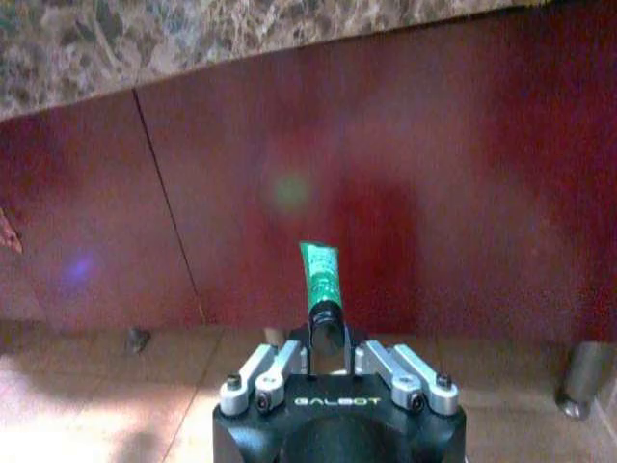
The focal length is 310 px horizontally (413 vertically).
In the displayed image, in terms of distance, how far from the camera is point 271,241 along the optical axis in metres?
0.529

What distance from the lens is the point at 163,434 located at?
0.726m

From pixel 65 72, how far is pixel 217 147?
191 millimetres

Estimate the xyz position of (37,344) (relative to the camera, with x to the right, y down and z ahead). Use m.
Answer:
(-0.898, 0.263, 1.023)

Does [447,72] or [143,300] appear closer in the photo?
[447,72]

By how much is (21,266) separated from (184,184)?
0.454 metres

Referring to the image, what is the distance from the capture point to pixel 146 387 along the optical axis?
32.67 inches

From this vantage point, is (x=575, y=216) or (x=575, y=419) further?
(x=575, y=419)

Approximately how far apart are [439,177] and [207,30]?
324 millimetres

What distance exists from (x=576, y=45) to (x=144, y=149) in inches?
23.34

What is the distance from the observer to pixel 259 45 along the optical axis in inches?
14.16

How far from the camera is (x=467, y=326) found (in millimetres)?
522

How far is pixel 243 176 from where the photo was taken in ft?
1.606

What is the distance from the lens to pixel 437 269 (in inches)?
19.26

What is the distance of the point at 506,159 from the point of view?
0.407 metres

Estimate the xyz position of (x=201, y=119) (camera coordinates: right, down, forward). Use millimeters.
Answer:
(-164, -133, 466)

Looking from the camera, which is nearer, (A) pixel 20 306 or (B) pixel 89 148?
(B) pixel 89 148
